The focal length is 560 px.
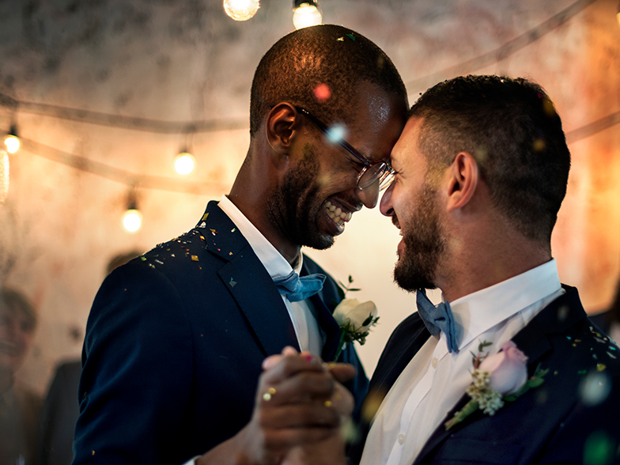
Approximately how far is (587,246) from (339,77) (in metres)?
3.20

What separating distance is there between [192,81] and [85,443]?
3.11m

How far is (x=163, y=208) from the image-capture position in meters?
3.90

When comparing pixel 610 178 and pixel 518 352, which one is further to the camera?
pixel 610 178

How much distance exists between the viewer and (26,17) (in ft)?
11.7

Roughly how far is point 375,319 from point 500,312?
1.63 feet

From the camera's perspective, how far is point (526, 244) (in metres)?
1.48

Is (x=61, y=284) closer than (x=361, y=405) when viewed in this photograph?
No

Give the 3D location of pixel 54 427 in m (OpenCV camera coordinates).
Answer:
(-1.57, 1.21, 3.53)

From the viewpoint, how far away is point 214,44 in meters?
3.99

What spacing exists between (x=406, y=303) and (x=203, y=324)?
2726 mm

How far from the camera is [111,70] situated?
12.5ft

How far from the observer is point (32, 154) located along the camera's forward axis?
3.61m

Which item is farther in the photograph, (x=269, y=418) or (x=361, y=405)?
(x=361, y=405)

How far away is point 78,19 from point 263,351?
313 centimetres

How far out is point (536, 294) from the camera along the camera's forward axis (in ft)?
4.66

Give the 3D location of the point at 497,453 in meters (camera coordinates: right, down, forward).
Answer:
(0.41, 0.48, 1.20)

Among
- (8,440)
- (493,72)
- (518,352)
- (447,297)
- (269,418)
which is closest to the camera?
(269,418)

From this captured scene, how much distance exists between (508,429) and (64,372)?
3131mm

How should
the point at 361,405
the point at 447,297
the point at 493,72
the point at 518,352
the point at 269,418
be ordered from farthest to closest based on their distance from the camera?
the point at 493,72, the point at 361,405, the point at 447,297, the point at 518,352, the point at 269,418

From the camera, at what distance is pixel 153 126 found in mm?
3890

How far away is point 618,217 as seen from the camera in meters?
3.99

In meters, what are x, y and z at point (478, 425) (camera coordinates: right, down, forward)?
(0.39, 0.44, 1.25)
